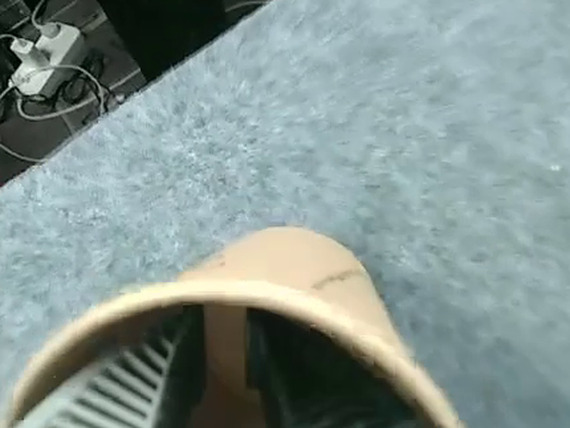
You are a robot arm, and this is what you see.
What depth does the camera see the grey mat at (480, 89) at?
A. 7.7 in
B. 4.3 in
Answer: A.
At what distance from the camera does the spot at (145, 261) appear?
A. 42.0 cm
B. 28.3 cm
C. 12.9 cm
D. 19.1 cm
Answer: D.
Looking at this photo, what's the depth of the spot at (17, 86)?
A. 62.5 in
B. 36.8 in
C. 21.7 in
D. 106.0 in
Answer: B.
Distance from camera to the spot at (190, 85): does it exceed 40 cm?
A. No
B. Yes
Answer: A.
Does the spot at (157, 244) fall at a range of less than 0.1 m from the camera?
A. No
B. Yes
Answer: A.
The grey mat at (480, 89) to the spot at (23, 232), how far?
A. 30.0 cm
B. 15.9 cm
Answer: B.
